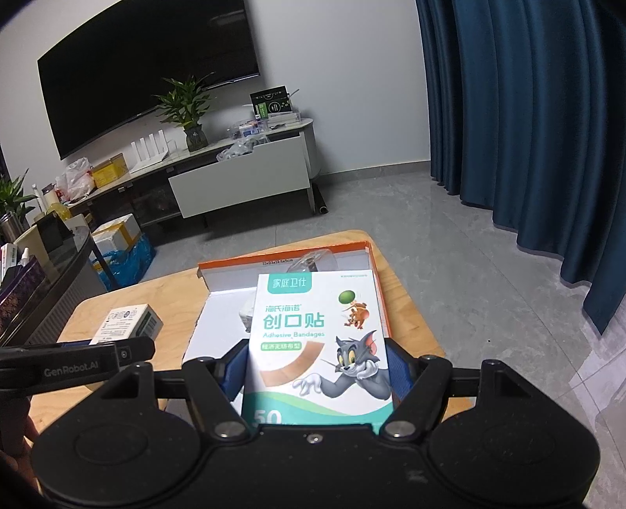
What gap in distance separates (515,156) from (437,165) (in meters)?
0.64

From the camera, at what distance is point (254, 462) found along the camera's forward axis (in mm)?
47

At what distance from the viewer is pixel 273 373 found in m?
0.12

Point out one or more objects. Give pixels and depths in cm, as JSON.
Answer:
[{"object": "potted plant", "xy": [188, 110], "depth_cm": 113.9}, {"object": "blue curtain", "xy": [528, 118], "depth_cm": 73.7}, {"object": "orange-rimmed box", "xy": [282, 255], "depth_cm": 36.8}, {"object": "low cabinet", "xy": [243, 176], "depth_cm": 117.5}, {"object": "wall television", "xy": [148, 63], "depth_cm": 107.4}, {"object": "adhesive bandage box", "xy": [319, 341], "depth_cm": 13.1}]

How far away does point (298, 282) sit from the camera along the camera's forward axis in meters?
0.16

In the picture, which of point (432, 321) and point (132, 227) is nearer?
point (432, 321)

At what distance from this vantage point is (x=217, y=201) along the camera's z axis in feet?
4.03

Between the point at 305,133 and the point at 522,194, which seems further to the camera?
the point at 305,133

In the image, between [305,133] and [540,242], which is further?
[305,133]

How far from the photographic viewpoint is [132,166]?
144.2 cm

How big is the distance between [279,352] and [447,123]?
1.52 metres

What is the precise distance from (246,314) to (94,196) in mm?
1485

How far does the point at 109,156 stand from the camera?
138.7cm

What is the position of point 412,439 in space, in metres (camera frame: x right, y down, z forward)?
(0.021, 0.035, 0.054)

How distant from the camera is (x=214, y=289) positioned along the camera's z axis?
398 mm

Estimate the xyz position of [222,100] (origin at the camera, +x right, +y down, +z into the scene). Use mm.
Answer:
(-522, -973, 1355)

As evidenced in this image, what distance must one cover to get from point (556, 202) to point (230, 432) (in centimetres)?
116.3

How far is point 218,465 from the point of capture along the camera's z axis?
0.04m
